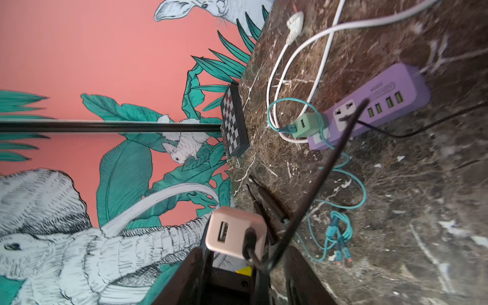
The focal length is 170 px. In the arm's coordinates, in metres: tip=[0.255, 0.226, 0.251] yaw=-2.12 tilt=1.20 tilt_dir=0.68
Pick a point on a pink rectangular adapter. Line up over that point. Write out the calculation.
Pink rectangular adapter: at (231, 223)
Going straight down, the gripper lands at: (448, 195)
Offset right in the picture: about -0.025 m
Offset up in the picture: about 0.005 m (measured in the arm's xy plane; from this camera angle, the point appears below the landing spot)
Picture right, in the arm's axes = (cos(yaw), sin(yaw)) = (cos(-2.12), sin(-2.12)) = (-0.522, -0.853)
Picture up, in the arm's axes = (-sin(yaw), cos(yaw)) = (0.853, -0.522)
Move = offset right * picture right + offset up * picture up = -0.025 * (-0.522, -0.853) + 0.005 * (0.853, -0.522) = (0.017, 0.019) m
Target = tip + move = (0.255, 0.226) + (0.017, 0.019) = (0.272, 0.245) m
Distance to move = sqrt(0.017^2 + 0.019^2) = 0.025 m
Already lined up (within 0.02 m)? 0.025 >= 0.02, so no
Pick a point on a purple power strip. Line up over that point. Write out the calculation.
Purple power strip: at (397, 91)
Going straight down, the gripper lands at: (448, 195)
Offset right in the picture: about -0.044 m
Offset up in the picture: about 0.107 m
Picture right, in the arm's axes = (cos(yaw), sin(yaw)) = (cos(-2.12), sin(-2.12)) = (-0.522, -0.853)
Picture up, in the arm's axes = (-sin(yaw), cos(yaw)) = (0.853, -0.522)
Move = offset right * picture right + offset up * picture up = -0.044 * (-0.522, -0.853) + 0.107 * (0.853, -0.522) = (0.114, -0.018) m
Target = tip + move = (0.255, 0.226) + (0.114, -0.018) = (0.369, 0.208) m
Distance to move = sqrt(0.114^2 + (-0.018)^2) = 0.115 m
Already lined up (within 0.02 m)? 0.115 >= 0.02, so no
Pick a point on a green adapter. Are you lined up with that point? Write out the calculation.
Green adapter: at (307, 124)
Going straight down, the gripper lands at: (448, 195)
Offset right in the picture: about -0.131 m
Offset up in the picture: about 0.072 m
Picture right, in the arm's axes = (cos(yaw), sin(yaw)) = (cos(-2.12), sin(-2.12)) = (-0.522, -0.853)
Picture up, in the arm's axes = (-sin(yaw), cos(yaw)) = (0.853, -0.522)
Move = offset right * picture right + offset up * picture up = -0.131 * (-0.522, -0.853) + 0.072 * (0.853, -0.522) = (0.130, 0.074) m
Target = tip + move = (0.255, 0.226) + (0.130, 0.074) = (0.385, 0.300) m
Distance to move = sqrt(0.130^2 + 0.074^2) = 0.150 m
Lined up (within 0.02 m)? 0.150 >= 0.02, so no
